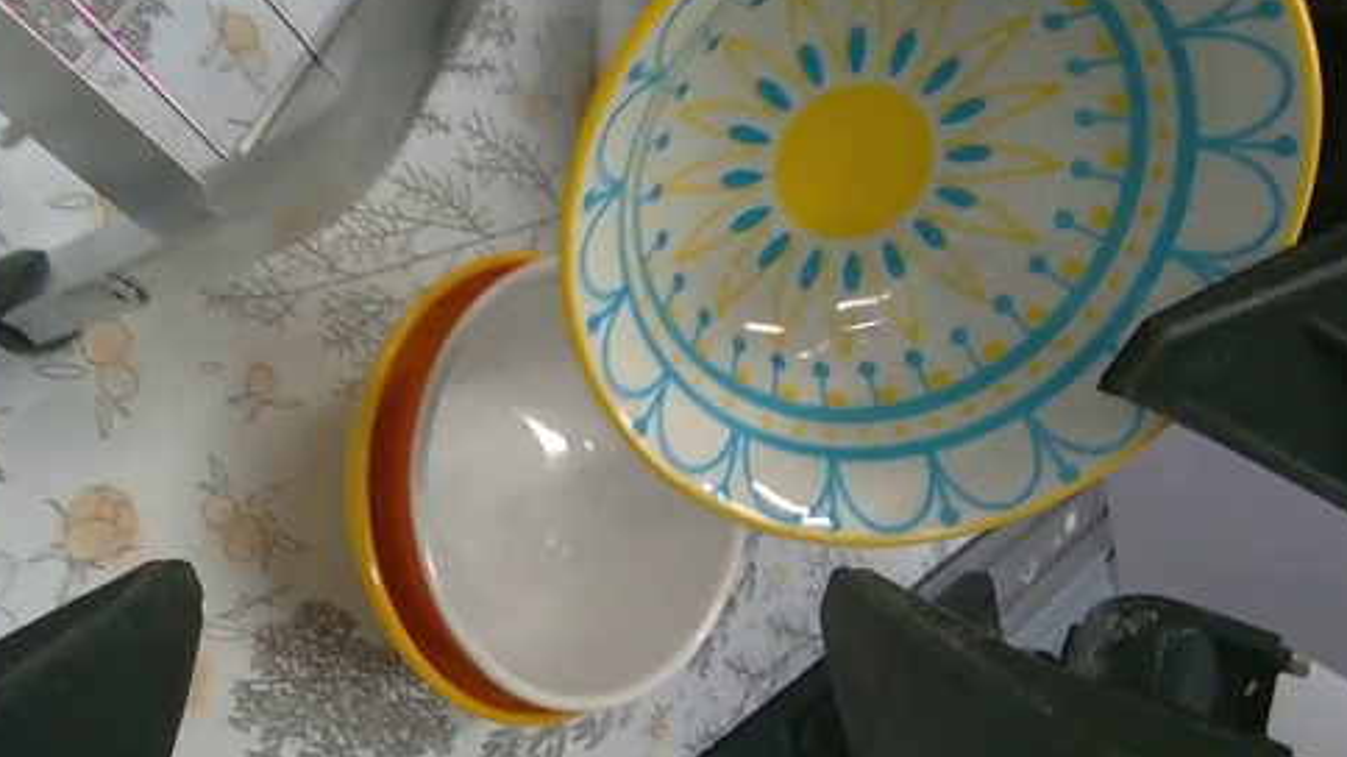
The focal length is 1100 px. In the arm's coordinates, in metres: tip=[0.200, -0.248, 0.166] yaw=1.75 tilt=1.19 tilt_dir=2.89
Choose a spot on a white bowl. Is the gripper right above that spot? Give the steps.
White bowl: at (580, 577)
Spot straight below the gripper: (53, 595)
Error right in the picture: about 0.138 m
Error up in the picture: about 0.006 m
Picture right, in the arm's axes = (cos(yaw), sin(yaw)) = (cos(1.75), sin(1.75)) = (-0.178, 0.984)
Picture up, in the arm's axes = (-sin(yaw), cos(yaw)) = (-0.984, -0.178)
Move = error right * picture right + error up * picture up = 0.138 * (-0.178, 0.984) + 0.006 * (-0.984, -0.178) = (-0.030, 0.135) m
Target = tip + move = (0.200, -0.248) + (-0.030, 0.135) = (0.170, -0.113) m
Length of the move = sqrt((-0.030)^2 + 0.135^2) = 0.138 m
Lined up (within 0.02 m)? 0.138 >= 0.02, so no
